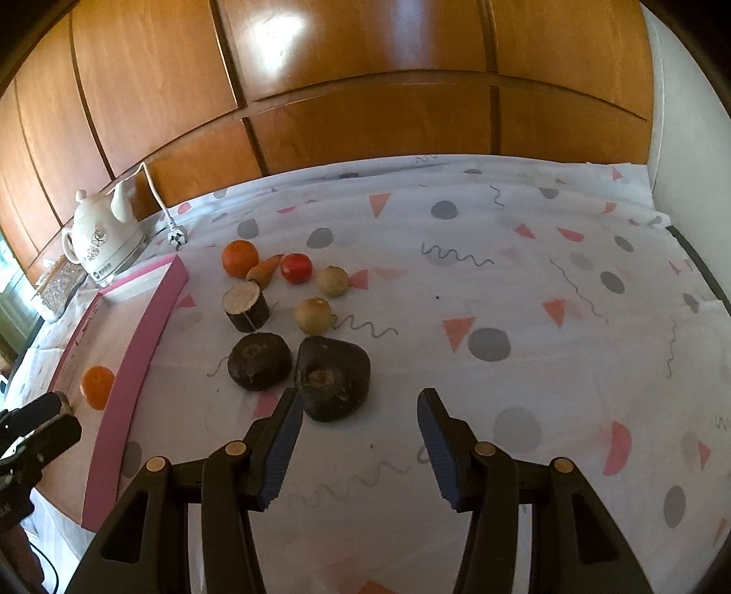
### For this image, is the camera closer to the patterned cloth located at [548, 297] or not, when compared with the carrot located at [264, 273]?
Yes.

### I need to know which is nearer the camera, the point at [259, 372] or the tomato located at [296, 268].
That's the point at [259, 372].

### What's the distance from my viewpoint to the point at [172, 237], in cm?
It's roughly 36.2cm from the lens.

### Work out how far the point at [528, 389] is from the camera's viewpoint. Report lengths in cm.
It's roughly 14.6cm from the lens.

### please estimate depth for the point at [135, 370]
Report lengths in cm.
About 18.0cm.

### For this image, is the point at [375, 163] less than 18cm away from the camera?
No.

